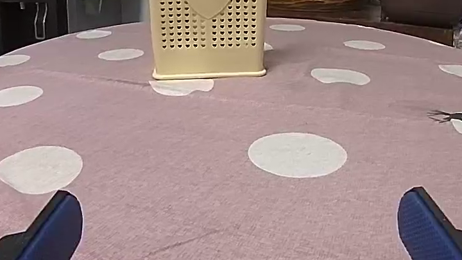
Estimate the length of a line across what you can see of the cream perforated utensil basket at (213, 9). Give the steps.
True size ~ 12.9 cm
Opposite edges: (150, 12), (265, 7)
Size in the image = sqrt((265 - 150)**2 + (12 - 7)**2) = 115 px
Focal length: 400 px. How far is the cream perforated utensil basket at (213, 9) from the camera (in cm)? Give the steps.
Depth = focal length * true size / size in the image = 400 * 12.9 / 115 = 44.9 cm
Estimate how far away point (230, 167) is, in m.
0.261
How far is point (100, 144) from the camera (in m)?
0.291
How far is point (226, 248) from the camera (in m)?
0.184
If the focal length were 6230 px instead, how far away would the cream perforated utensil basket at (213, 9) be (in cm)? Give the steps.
Depth = focal length * true size / size in the image = 6230 * 12.9 / 115 = 698.8 cm
